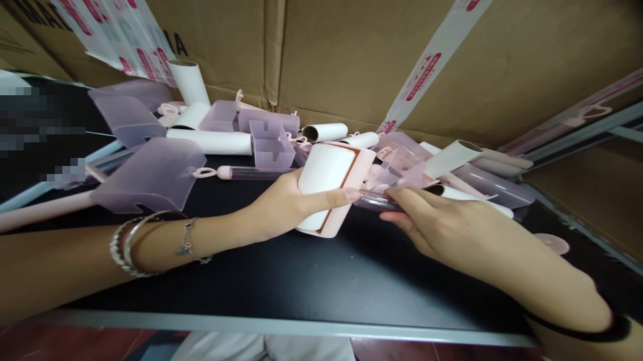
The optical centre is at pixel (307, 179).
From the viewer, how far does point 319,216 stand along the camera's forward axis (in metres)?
0.15

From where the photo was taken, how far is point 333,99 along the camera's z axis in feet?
1.03

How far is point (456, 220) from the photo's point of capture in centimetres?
11.5

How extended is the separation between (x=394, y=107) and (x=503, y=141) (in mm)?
293

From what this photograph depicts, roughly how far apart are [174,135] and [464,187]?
1.537 ft

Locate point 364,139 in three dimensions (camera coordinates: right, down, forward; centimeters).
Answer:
(11.2, -10.6, 31.4)

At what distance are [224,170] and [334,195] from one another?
148 millimetres

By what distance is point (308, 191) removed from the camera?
146mm

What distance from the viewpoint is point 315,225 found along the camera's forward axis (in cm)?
15.5

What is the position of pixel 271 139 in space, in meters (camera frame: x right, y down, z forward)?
(-0.068, -0.099, 0.298)

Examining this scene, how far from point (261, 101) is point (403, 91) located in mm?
272

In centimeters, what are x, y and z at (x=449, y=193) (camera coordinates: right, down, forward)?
(21.0, 2.7, 23.6)

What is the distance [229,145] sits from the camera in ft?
0.75

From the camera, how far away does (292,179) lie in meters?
0.15

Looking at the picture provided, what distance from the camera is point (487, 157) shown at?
1.195 feet

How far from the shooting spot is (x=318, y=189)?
5.69 inches
